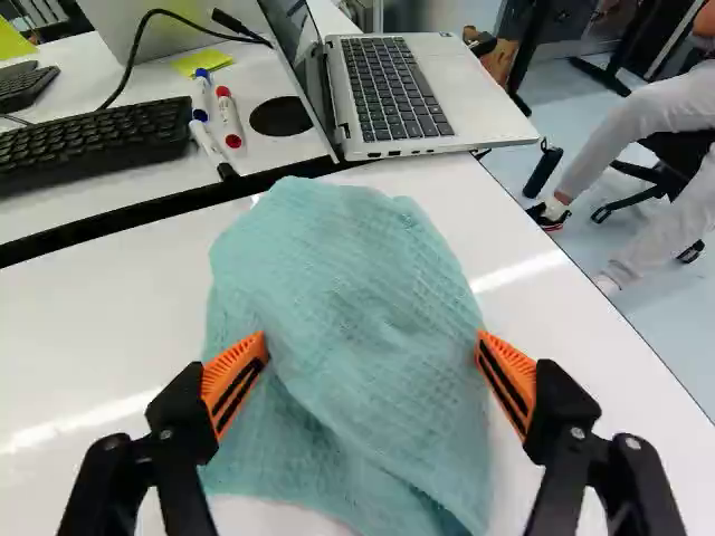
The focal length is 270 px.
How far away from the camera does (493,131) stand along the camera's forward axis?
302mm

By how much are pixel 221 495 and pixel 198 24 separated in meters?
0.632

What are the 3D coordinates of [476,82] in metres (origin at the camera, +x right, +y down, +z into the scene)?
(0.148, -0.266, 0.358)

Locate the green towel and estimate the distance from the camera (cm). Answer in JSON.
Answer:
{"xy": [348, 336], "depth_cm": 16.4}

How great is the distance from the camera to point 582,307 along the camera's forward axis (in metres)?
0.210

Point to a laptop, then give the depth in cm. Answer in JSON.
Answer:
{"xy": [480, 94], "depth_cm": 34.2}

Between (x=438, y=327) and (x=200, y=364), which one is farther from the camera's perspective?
(x=438, y=327)

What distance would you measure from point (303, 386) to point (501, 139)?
0.319 metres

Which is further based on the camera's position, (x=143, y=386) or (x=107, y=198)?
(x=107, y=198)

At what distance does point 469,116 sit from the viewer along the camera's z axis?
1.035ft

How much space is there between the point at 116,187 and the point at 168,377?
233 millimetres

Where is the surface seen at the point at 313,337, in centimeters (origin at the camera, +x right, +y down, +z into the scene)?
(-3.3, 3.6, 16.3)

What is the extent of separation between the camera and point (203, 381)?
125 millimetres

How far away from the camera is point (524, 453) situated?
6.41 inches

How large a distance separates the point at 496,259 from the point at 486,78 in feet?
0.960

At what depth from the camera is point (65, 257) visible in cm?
24.0

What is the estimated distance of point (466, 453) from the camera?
141 millimetres

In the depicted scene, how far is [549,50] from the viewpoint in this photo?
2.038 metres

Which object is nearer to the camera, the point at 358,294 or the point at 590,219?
the point at 358,294
